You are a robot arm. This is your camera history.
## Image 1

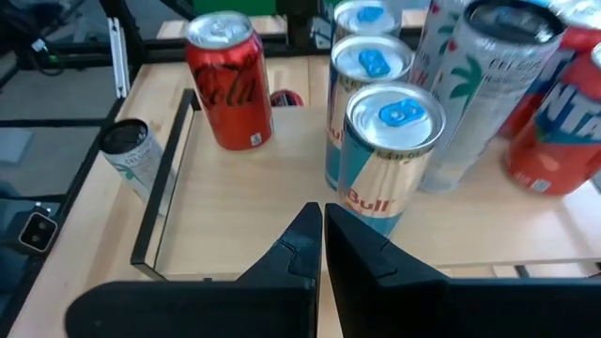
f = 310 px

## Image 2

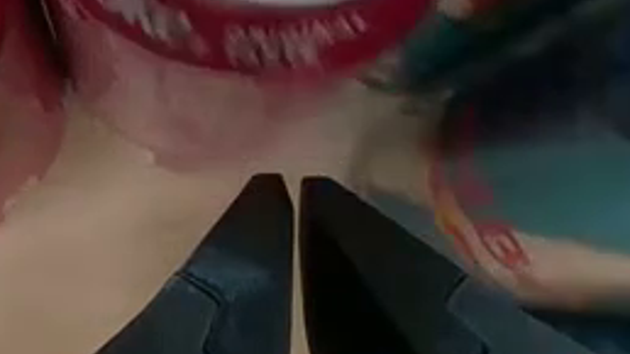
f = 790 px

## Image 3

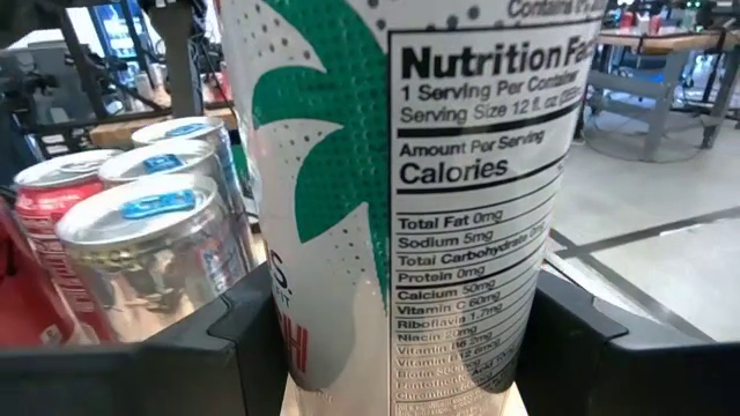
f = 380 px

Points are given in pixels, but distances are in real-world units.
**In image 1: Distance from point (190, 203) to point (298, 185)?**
Approximately 10.6 centimetres

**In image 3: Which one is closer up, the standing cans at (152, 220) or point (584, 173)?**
The standing cans at (152, 220)

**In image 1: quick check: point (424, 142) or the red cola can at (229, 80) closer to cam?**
Point (424, 142)

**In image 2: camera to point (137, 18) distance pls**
Approximately 9.4 centimetres

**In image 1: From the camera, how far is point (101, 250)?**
Approximately 42.2 centimetres

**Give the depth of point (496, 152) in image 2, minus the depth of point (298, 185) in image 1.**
-17.1 centimetres

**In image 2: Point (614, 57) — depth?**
Approximately 9.9 centimetres

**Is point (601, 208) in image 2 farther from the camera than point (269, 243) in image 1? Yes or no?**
No

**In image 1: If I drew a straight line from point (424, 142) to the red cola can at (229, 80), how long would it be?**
Approximately 16.4 centimetres

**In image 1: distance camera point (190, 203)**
Approximately 29.2 centimetres

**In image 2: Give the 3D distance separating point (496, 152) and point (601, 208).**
Approximately 2.6 centimetres

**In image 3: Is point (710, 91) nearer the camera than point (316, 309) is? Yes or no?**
No

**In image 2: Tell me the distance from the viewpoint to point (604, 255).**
Approximately 11.4 centimetres

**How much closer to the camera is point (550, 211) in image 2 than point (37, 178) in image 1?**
144.2 centimetres

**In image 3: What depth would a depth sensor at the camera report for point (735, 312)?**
Approximately 145.1 centimetres

